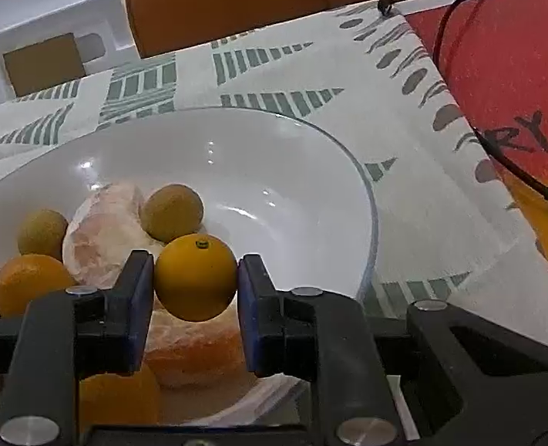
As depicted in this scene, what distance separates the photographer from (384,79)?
12.46 inches

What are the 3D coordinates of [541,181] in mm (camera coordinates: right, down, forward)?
(122, -14, 241)

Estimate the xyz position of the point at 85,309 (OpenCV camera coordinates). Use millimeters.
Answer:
(-32, 16, 96)

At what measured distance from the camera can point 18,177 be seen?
275 millimetres

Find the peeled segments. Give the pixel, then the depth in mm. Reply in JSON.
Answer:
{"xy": [106, 228], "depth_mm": 246}

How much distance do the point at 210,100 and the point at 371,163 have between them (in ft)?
0.44

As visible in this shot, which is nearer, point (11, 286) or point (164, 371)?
point (164, 371)

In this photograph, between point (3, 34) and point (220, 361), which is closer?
point (220, 361)

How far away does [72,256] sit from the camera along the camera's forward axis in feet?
0.77

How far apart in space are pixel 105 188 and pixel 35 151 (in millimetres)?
127

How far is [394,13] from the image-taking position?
1.260 ft

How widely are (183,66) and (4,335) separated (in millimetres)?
367

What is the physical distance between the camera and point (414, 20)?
1.283 ft

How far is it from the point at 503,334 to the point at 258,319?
1.70 inches

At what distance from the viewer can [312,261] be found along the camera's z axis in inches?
8.18

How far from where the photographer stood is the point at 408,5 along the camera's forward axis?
1.365 ft

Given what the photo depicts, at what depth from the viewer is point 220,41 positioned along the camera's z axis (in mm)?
447

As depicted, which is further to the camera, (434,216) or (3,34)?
(3,34)
